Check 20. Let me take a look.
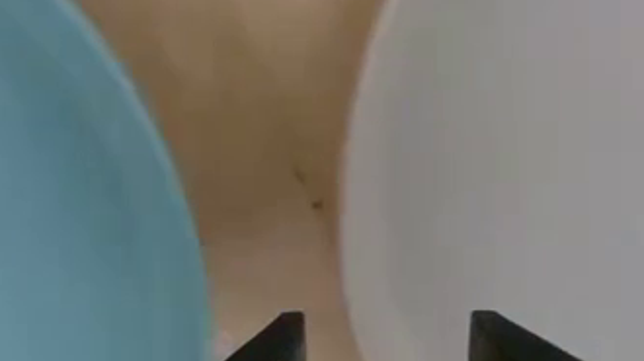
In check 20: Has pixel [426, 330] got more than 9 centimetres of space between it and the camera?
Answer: Yes
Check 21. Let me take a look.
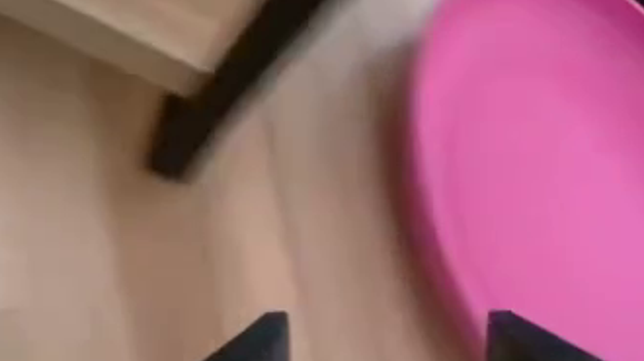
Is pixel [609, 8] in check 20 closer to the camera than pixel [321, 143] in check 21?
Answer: Yes
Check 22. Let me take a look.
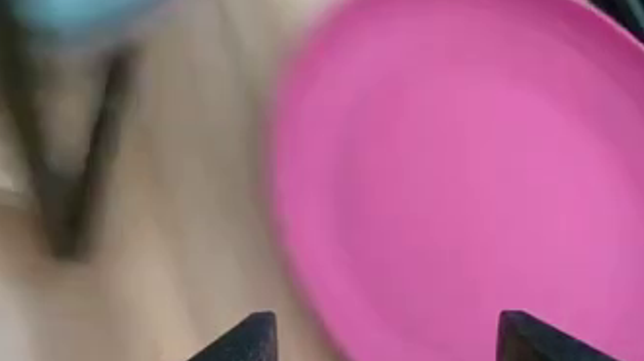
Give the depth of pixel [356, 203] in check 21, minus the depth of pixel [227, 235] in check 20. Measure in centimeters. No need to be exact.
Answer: 5 centimetres
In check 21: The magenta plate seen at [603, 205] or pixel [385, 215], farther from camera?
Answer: The magenta plate seen at [603, 205]
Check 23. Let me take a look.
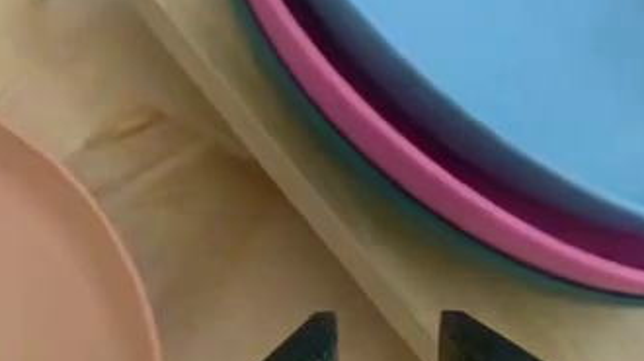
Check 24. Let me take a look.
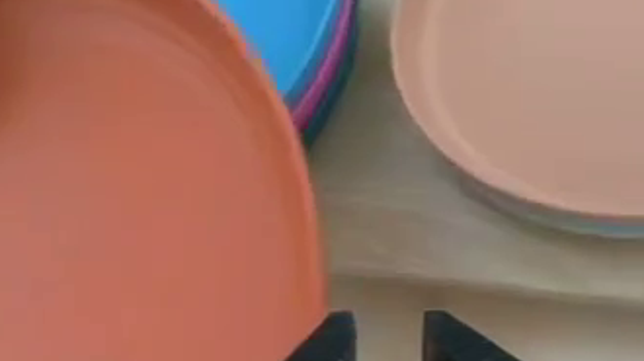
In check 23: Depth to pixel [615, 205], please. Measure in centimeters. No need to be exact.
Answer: Roughly 13 centimetres
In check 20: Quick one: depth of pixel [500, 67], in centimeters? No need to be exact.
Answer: Roughly 14 centimetres
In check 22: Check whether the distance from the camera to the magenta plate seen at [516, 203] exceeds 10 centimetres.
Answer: Yes
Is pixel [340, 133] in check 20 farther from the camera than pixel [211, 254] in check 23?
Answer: No
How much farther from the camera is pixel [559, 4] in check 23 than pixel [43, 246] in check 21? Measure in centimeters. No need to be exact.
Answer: 7 centimetres
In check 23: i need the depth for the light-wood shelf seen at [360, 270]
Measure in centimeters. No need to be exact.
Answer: Roughly 17 centimetres
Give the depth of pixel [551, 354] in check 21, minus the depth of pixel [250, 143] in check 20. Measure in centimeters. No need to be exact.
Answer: -5 centimetres
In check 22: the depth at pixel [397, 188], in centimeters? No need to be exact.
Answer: Roughly 24 centimetres
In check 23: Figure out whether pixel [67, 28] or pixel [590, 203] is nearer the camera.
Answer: Pixel [590, 203]
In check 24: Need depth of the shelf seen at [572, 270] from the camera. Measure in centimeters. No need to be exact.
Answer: Roughly 22 centimetres
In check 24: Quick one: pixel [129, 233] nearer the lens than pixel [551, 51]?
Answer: Yes
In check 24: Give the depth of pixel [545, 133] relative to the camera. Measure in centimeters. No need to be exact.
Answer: Roughly 25 centimetres
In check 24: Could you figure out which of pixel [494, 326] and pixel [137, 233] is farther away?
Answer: Pixel [494, 326]
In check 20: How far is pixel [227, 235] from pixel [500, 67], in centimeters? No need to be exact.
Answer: Roughly 7 centimetres
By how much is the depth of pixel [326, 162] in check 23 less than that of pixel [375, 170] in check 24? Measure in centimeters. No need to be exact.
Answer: 11 centimetres
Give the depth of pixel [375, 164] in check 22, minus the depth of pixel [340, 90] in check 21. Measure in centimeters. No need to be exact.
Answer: 3 centimetres
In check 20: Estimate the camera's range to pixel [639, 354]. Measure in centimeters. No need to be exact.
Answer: Roughly 17 centimetres
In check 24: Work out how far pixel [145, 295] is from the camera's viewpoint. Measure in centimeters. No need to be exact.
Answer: Roughly 17 centimetres
